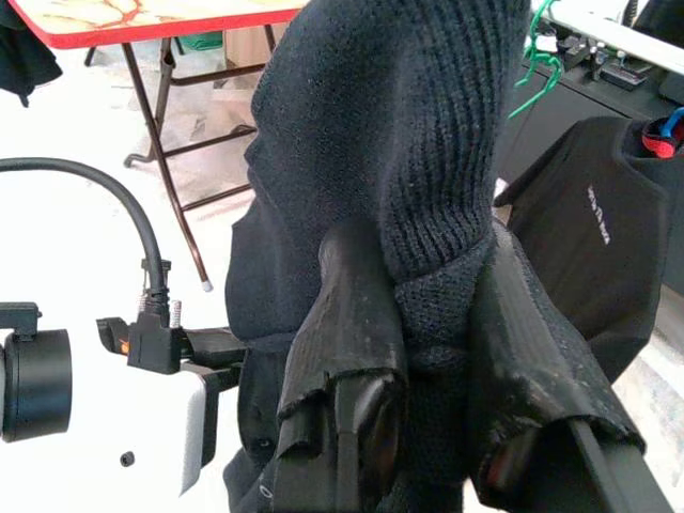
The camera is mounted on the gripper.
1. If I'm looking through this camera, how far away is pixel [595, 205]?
Maybe 53.2 centimeters.
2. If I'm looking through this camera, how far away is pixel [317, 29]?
Maybe 8.3 centimeters.
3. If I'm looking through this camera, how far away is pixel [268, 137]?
Maybe 11.1 centimeters.
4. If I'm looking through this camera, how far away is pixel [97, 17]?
Maybe 58.9 centimeters.
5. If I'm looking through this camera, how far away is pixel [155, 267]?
Maybe 17.4 centimeters.
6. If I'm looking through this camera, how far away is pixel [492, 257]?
Maybe 6.8 centimeters.
